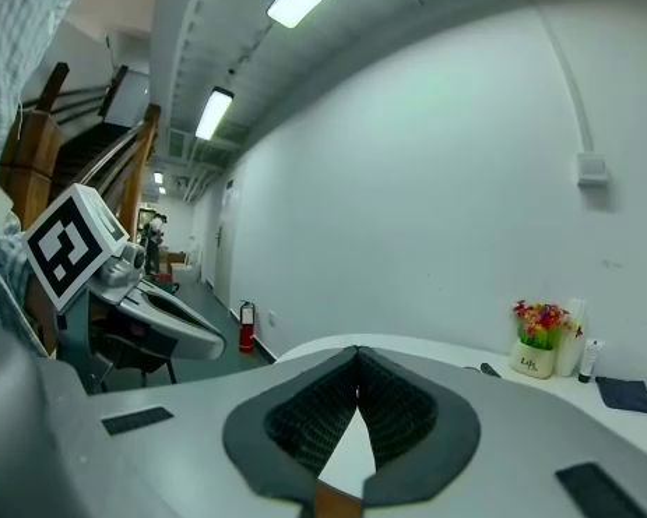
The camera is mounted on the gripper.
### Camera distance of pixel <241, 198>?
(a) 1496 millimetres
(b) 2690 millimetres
b

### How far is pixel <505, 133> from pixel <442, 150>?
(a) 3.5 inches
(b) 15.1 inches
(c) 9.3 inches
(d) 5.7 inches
c

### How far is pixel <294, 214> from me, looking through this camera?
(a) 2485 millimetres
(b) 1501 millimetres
b

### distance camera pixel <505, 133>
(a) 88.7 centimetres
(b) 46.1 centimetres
b

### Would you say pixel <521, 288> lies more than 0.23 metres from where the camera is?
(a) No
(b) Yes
b

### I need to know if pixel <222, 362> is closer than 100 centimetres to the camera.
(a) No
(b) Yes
a

